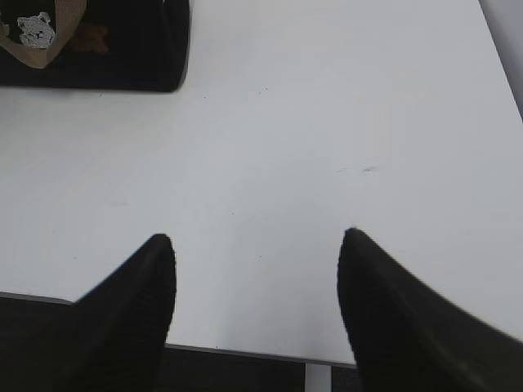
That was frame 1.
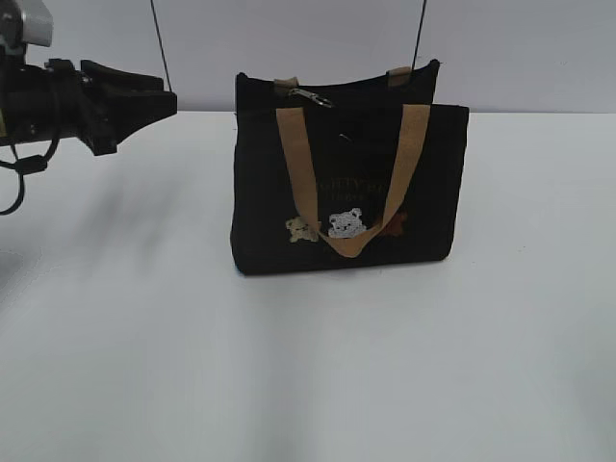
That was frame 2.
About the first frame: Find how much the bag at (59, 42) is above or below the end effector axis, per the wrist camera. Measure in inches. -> The vertical component of the bag at (59, 42)'s offset from the gripper axis, in the wrist image, is 1.4 inches up.
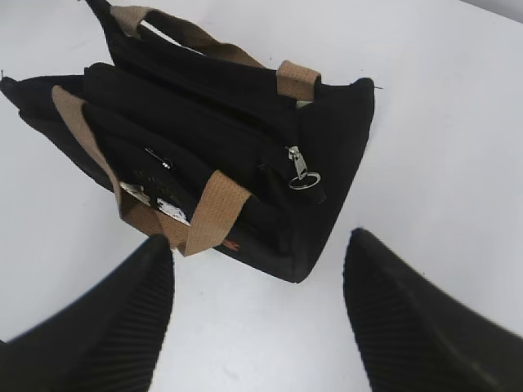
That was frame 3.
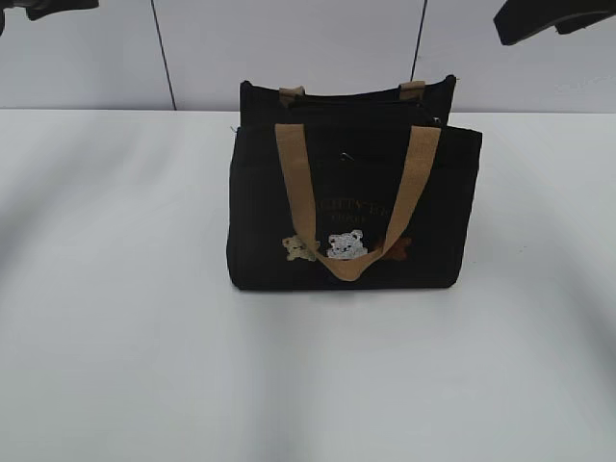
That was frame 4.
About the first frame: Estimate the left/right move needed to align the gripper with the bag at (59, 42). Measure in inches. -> The lateral move that lines the hand up with the bag at (59, 42) is 6.9 inches to the left.
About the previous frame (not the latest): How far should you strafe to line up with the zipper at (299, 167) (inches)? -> The off-center distance of the zipper at (299, 167) from the gripper centerline is 1.1 inches to the right.
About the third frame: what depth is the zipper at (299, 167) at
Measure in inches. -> From the look of it, the zipper at (299, 167) is 10.1 inches from the camera.
